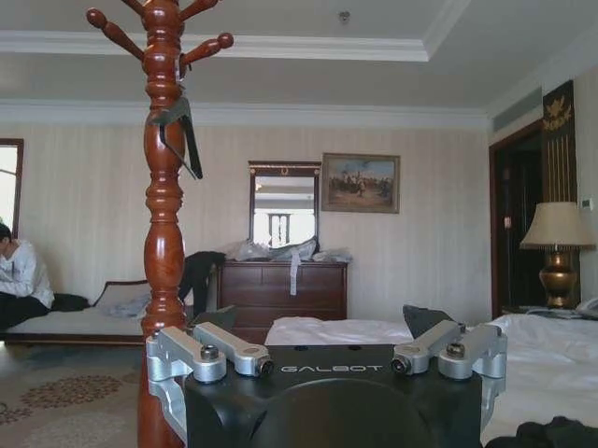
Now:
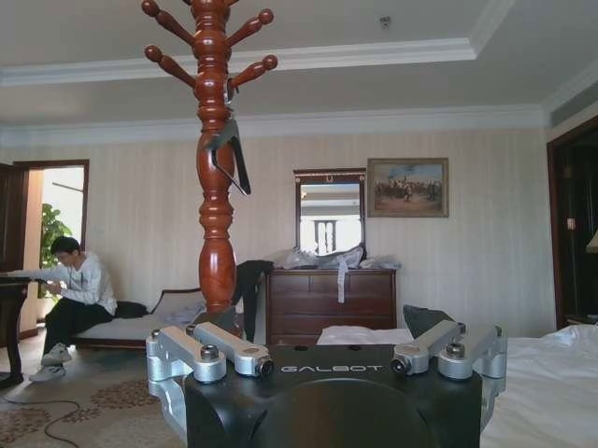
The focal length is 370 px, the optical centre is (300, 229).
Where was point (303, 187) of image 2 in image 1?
[257, 178]
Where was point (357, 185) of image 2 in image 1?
[312, 179]
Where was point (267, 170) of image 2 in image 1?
[221, 160]
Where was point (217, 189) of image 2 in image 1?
[165, 169]
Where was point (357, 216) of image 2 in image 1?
[311, 210]
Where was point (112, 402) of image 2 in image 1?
[46, 401]
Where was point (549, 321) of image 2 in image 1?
[486, 312]
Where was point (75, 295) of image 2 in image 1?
[5, 286]
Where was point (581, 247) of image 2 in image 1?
[515, 244]
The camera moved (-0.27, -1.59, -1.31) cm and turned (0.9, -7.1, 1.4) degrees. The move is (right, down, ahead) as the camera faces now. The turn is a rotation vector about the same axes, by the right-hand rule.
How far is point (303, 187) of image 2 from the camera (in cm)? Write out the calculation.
Match in image 1: (257, 178)
Lens distortion: small
Corrected for the turn = (257, 178) rotated by (-0.9, 7.1, -1.4) degrees = (302, 185)
Parallax in y = 185 - 187 = -2 px, too small to triangulate
Depth ≈ 384.7 cm
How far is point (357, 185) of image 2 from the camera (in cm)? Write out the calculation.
Match in image 1: (312, 179)
Lens distortion: small
Corrected for the turn = (312, 179) rotated by (-0.9, 7.1, -1.4) degrees = (357, 184)
Parallax in y = 184 - 185 = -1 px, too small to triangulate
Depth ≈ 379.2 cm
